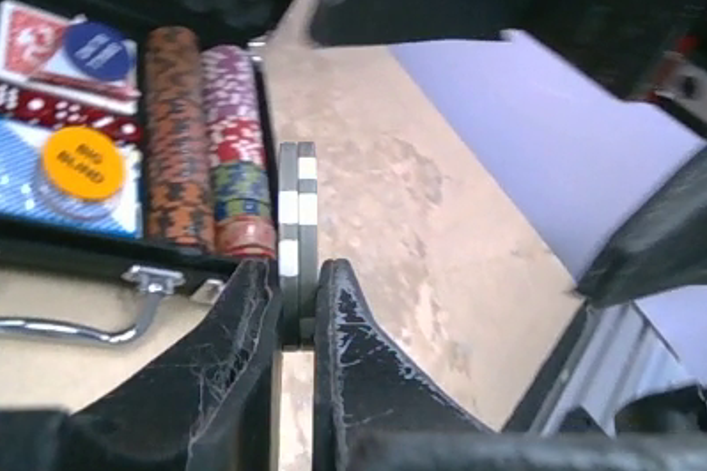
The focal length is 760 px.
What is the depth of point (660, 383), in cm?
73.9
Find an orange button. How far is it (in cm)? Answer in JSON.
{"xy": [78, 163], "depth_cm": 43.4}
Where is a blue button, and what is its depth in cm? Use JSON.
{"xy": [98, 48], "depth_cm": 49.9}
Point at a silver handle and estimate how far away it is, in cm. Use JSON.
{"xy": [46, 328], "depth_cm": 39.8}
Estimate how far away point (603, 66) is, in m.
0.193
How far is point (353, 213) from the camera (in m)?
0.616
